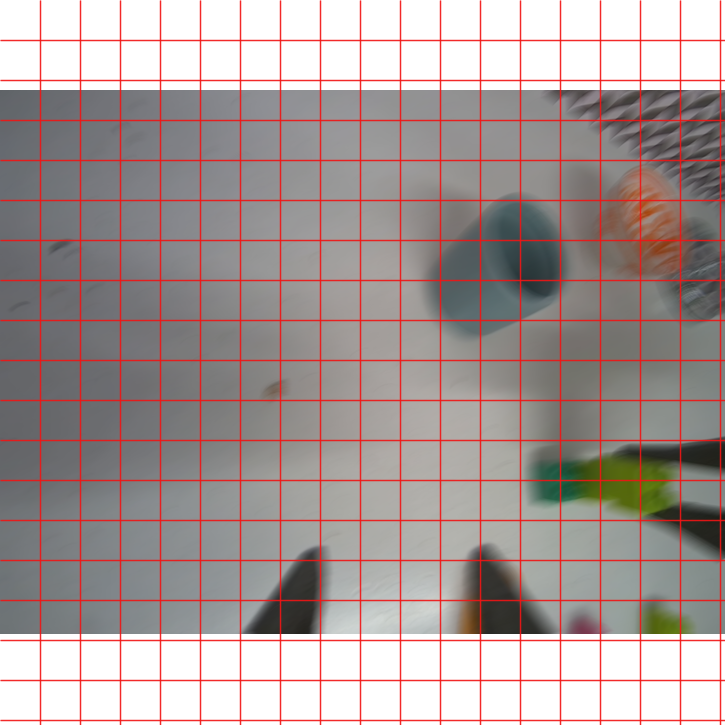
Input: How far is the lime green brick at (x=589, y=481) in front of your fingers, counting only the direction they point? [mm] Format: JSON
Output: {"result_mm": 138}
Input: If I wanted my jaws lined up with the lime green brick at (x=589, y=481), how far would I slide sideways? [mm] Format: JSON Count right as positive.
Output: {"right_mm": 179}
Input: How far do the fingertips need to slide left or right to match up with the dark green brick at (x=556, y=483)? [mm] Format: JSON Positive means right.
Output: {"right_mm": 150}
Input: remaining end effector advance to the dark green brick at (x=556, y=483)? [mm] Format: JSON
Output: {"result_mm": 136}
